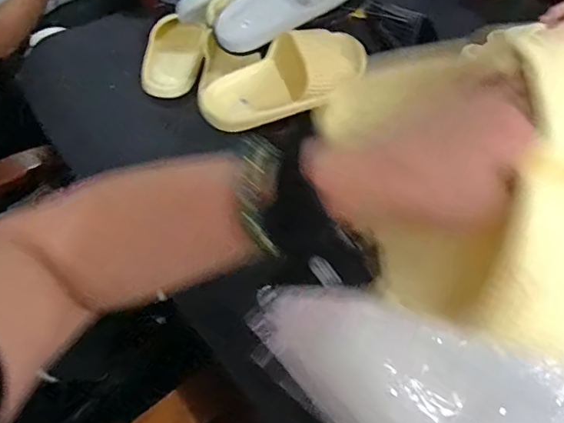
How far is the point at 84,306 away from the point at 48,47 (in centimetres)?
74.4

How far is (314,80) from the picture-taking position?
661 millimetres

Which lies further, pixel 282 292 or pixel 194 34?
pixel 194 34

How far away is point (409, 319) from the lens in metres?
0.460

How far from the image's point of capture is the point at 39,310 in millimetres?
291

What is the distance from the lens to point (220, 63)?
793mm

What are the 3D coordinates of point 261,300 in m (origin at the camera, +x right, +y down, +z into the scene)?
(-0.020, 0.091, 0.519)

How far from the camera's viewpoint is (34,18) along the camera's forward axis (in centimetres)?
108.0

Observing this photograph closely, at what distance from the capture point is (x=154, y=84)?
0.765m

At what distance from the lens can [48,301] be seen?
293mm

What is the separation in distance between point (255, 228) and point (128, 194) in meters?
0.085

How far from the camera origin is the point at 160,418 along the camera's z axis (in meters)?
0.619

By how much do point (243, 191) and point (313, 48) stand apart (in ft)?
1.536

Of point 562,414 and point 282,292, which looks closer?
point 562,414

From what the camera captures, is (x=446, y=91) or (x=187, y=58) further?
(x=187, y=58)

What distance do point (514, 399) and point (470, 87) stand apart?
279 millimetres

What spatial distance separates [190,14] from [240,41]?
0.162m

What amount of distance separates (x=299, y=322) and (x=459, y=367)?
0.152 metres

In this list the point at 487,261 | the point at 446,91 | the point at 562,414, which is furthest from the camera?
the point at 562,414

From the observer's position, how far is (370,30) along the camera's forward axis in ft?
2.418

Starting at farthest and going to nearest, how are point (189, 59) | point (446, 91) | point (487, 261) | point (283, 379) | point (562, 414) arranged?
1. point (189, 59)
2. point (283, 379)
3. point (562, 414)
4. point (446, 91)
5. point (487, 261)

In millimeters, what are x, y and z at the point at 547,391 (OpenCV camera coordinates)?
(226, 150, 412)

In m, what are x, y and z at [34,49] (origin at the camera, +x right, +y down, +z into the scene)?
(-0.451, -0.299, 0.871)
